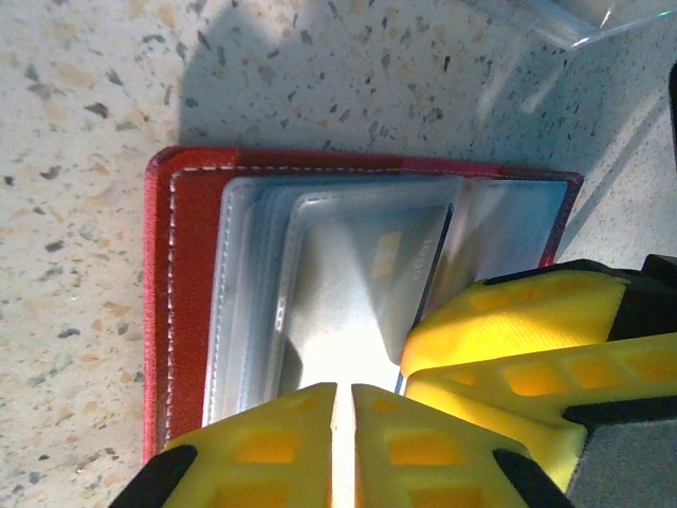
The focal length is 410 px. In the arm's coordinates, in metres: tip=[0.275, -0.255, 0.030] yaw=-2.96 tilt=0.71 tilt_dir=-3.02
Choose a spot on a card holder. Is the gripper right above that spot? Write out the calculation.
Card holder: pixel (190, 318)
Going straight down, the gripper lands at: (307, 370)
Error right in the image ~ -0.023 m
Error up in the image ~ 0.028 m
Image right, in the arm's axes = (cos(yaw), sin(yaw)) = (cos(-2.96), sin(-2.96)) = (-0.984, -0.181)
Image up, in the arm's axes = (-sin(yaw), cos(yaw)) = (0.181, -0.984)
Move = error right * image right + error up * image up = -0.023 * (-0.984, -0.181) + 0.028 * (0.181, -0.984) = (0.028, -0.023) m
New position = tip + move = (0.275, -0.255) + (0.028, -0.023) = (0.303, -0.278) m
Distance to move = sqrt(0.028**2 + (-0.023)**2) = 0.036 m
Lined up (within 0.02 m)? 0.036 >= 0.02, so no
